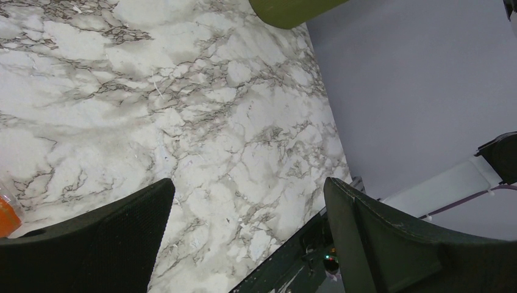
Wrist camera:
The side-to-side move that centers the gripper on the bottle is 6.5 inches left.
